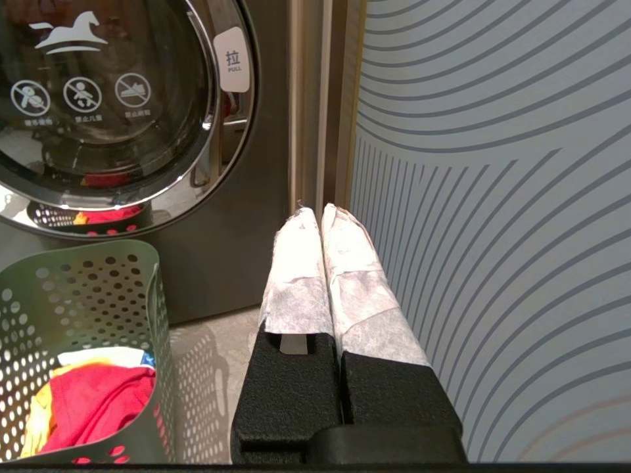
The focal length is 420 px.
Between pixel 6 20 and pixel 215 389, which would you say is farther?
pixel 215 389

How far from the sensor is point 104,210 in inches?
28.21

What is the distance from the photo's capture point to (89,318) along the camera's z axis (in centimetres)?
79.4

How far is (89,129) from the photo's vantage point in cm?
64.8

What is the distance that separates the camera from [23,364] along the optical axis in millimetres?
686

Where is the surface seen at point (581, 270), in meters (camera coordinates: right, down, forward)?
(0.149, 0.019, 0.249)

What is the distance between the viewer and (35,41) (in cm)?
56.1

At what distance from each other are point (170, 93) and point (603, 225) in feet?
2.019

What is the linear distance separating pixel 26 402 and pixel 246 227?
490 millimetres

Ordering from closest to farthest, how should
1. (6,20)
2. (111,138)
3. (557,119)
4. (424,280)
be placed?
1. (557,119)
2. (424,280)
3. (6,20)
4. (111,138)

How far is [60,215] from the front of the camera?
70.2cm

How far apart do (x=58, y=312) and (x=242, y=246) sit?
14.63 inches

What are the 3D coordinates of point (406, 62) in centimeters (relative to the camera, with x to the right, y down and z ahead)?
(5.9, -11.4, 28.3)

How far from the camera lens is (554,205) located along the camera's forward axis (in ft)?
0.771

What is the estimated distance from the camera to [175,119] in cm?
68.6

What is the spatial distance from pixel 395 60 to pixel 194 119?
0.486 m

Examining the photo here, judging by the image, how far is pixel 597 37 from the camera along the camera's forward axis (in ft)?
0.732

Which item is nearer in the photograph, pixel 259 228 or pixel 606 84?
pixel 606 84

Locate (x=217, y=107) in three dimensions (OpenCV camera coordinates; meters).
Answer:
(-0.162, -0.213, 0.688)

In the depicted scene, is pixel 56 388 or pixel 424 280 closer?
pixel 424 280

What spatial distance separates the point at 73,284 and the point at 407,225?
0.666m

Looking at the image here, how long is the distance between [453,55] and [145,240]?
68.0 cm

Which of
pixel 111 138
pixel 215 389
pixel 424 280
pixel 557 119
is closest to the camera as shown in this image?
pixel 557 119
